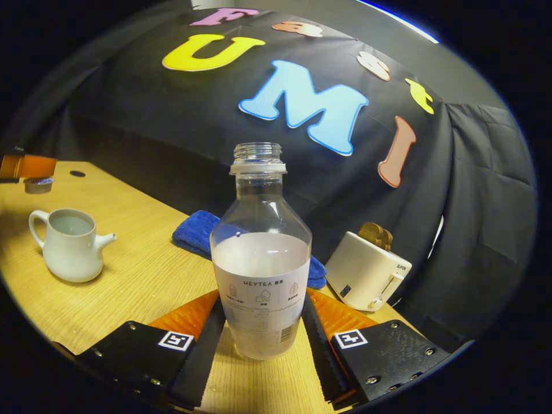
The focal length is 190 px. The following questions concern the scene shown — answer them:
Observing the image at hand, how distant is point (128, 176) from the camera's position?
416mm

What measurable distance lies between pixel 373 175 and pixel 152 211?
66.0 cm

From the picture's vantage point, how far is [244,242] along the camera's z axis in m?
0.089

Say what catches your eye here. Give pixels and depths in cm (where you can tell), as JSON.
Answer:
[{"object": "white teapot", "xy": [68, 245]}, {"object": "lid", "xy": [39, 186]}, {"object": "white toaster", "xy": [367, 270], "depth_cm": 32.2}]

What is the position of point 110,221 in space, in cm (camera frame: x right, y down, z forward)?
(-30.6, 2.9, 23.6)

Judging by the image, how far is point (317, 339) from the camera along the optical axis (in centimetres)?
7.4

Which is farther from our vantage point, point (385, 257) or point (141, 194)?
point (141, 194)

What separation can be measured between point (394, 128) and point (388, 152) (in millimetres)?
127

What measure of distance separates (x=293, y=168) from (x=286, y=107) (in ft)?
0.653

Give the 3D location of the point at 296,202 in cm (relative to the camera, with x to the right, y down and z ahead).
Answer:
(5.6, -1.3, 49.7)

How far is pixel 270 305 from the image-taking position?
3.39 inches

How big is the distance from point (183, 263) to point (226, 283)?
0.721ft

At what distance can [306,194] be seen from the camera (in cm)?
49.7

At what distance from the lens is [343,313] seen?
0.093 m

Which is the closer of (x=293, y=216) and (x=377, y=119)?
(x=293, y=216)

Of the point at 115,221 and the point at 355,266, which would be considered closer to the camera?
the point at 115,221

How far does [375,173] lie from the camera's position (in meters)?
0.535

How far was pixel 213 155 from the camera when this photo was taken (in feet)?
1.438
